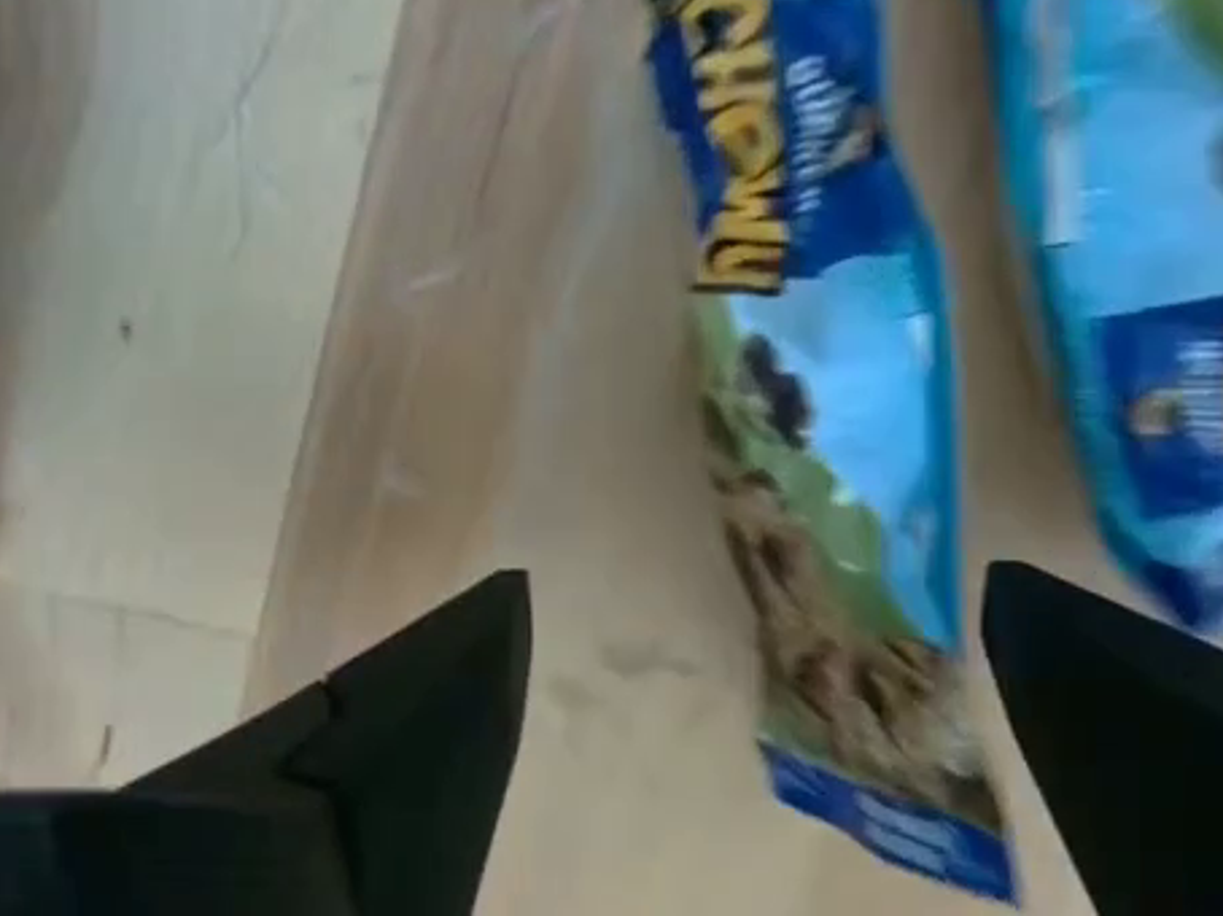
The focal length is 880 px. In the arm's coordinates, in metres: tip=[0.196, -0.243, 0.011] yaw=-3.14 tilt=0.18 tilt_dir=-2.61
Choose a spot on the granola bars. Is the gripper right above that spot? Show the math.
Granola bars: pixel (841, 459)
Spot straight below the gripper: (753, 592)
Offset right in the image ≈ 0.009 m
Offset up in the image ≈ 0.019 m
Image right, in the arm's axes = (cos(yaw), sin(yaw)) = (cos(-3.14), sin(-3.14)) = (-1.000, -0.002)
Image up, in the arm's axes = (-sin(yaw), cos(yaw)) = (0.002, -1.000)
Move = offset right × image right + offset up × image up = 0.009 × (-1.000, -0.002) + 0.019 × (0.002, -1.000) = (-0.009, -0.019) m
New position = tip + move = (0.196, -0.243) + (-0.009, -0.019) = (0.187, -0.262) m
Distance to move = √((-0.009)² + (-0.019)²) = 0.021 m
Lined up (within 0.02 m)? 0.021 ≥ 0.02, so no
